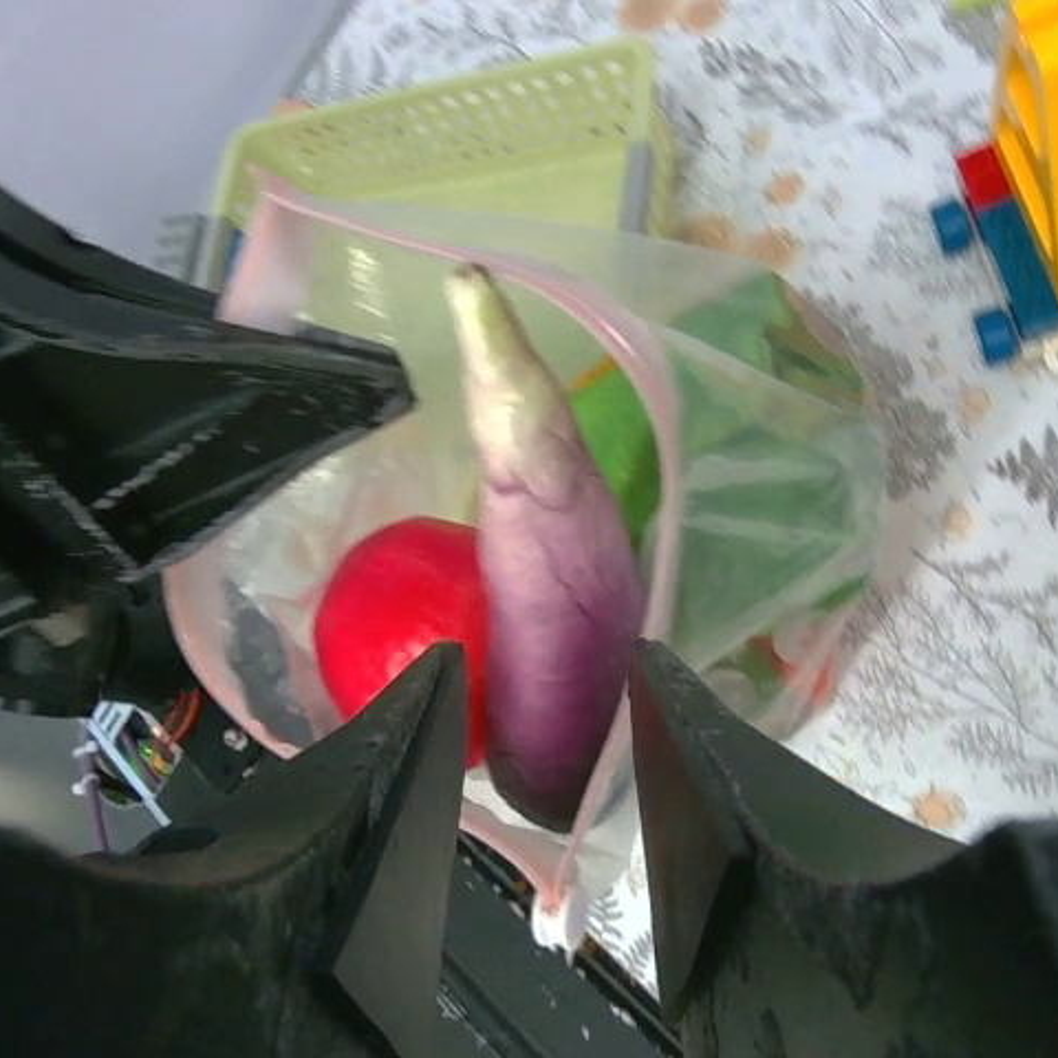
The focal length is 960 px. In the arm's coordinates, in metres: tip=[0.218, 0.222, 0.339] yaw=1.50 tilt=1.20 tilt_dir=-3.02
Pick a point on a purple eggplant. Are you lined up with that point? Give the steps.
Purple eggplant: at (525, 435)
Going straight down, the gripper lands at: (873, 759)
Gap right in the image ≈ -0.012 m
Gap up in the image ≈ 0.046 m
Image right, in the arm's axes = (cos(yaw), sin(yaw)) = (cos(1.50), sin(1.50)) = (0.071, 0.997)
Image up, in the arm's axes = (-sin(yaw), cos(yaw)) = (-0.997, 0.071)
Move = gap right · image right + gap up · image up = -0.012 · (0.071, 0.997) + 0.046 · (-0.997, 0.071) = (-0.047, -0.009) m
New position = tip + move = (0.218, 0.222) + (-0.047, -0.009) = (0.171, 0.213) m
Distance to move = √((-0.047)² + (-0.009)²) = 0.048 m
Lined up (within 0.02 m)? 0.048 ≥ 0.02, so no
